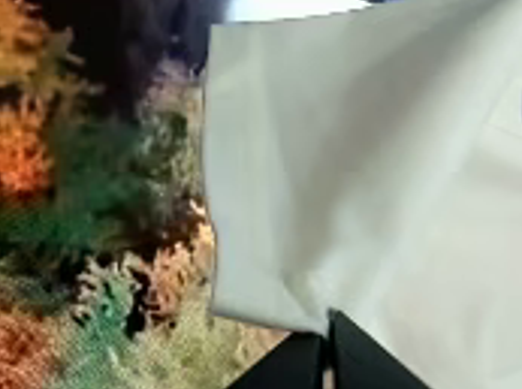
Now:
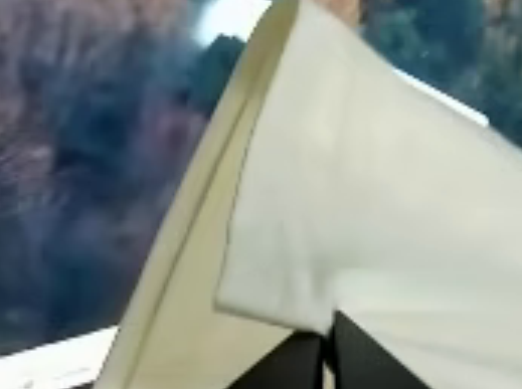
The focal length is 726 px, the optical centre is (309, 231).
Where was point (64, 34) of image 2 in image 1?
out of view
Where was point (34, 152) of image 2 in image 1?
out of view
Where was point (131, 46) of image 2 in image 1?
out of view
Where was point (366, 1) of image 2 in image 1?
out of view
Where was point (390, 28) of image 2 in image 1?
out of view
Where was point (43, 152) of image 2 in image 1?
out of view
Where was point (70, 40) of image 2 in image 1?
out of view
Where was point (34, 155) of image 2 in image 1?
out of view
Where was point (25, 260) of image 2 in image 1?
out of view
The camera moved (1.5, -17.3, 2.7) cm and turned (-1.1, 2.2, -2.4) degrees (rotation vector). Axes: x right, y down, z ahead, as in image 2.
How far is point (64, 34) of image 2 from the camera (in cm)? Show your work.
In image 1: out of view, so can't triangulate
Estimated depth: about 21.7 cm
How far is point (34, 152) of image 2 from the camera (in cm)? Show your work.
In image 1: out of view, so can't triangulate
Estimated depth: about 21.6 cm
